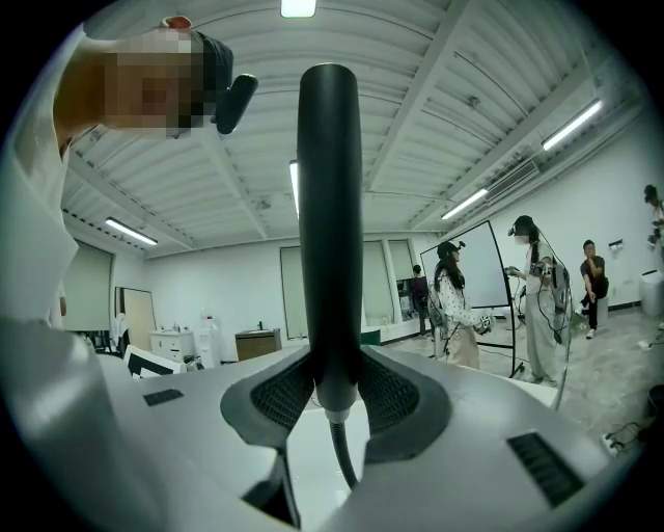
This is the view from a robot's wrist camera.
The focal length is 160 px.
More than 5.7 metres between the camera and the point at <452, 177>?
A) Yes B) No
B)

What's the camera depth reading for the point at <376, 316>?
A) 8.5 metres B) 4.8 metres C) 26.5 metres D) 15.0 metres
B)

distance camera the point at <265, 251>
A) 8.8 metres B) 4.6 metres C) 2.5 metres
B)

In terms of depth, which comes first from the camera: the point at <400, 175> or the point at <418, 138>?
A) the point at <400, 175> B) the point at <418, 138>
B)

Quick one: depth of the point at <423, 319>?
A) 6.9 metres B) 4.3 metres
B)

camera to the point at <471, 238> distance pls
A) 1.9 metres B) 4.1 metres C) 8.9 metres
A)

